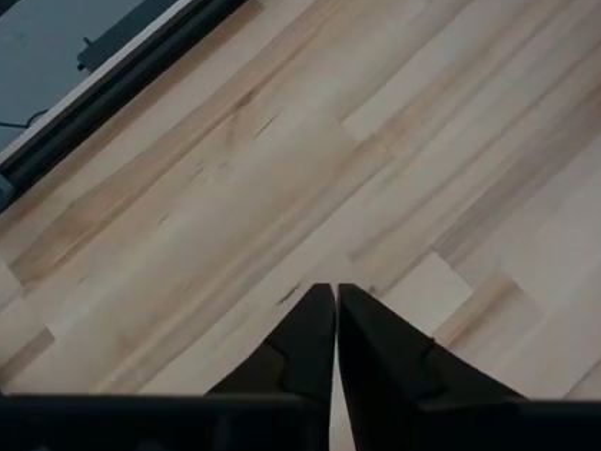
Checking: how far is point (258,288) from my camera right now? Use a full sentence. The depth of point (258,288) is 35 cm.
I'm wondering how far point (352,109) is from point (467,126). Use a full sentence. The real-world distance between point (467,126) and point (352,109) is approximately 9 cm.
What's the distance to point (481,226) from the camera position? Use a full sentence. Point (481,226) is at a depth of 35 cm.
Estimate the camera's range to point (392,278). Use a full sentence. From the lens, point (392,278) is about 34 cm away.
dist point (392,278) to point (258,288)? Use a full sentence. Measured in 3D, the distance from point (392,278) to point (258,288) is 10 cm.
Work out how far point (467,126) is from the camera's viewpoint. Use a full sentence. Seen from the camera, point (467,126) lies at a depth of 36 cm.
